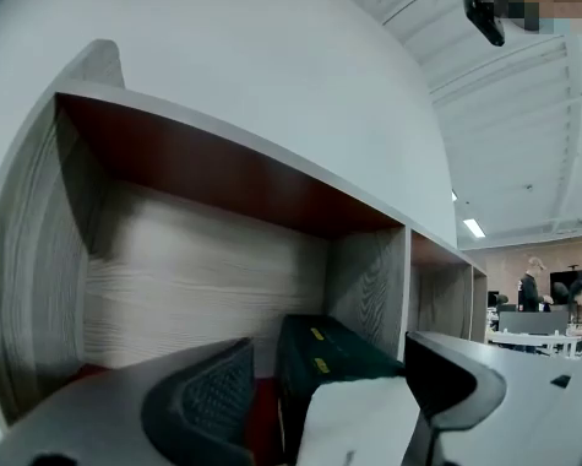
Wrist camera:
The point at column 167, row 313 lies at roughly 7 inches from the camera.
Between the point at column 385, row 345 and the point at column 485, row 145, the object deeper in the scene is the point at column 485, row 145.
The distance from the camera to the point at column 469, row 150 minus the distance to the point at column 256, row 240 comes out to 37 inches.
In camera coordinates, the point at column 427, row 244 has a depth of 8 inches.
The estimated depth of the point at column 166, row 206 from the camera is 8 inches.
